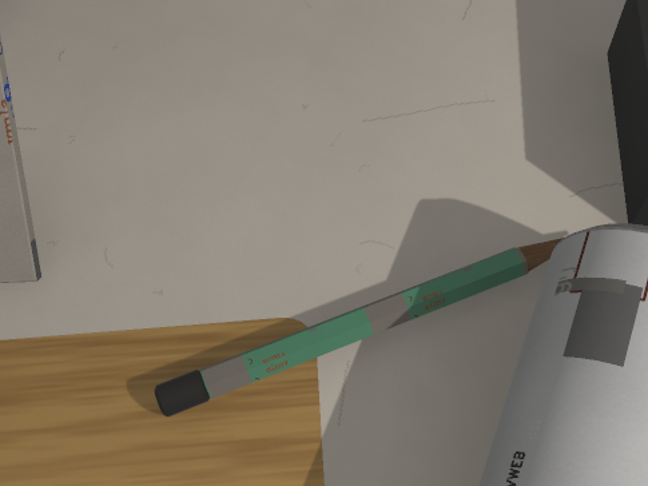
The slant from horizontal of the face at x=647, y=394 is 11 degrees.
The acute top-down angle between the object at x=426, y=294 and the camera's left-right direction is 21 degrees.
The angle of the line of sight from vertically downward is 28 degrees.
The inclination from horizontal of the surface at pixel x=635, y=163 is 90 degrees.
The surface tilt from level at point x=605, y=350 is 15 degrees.
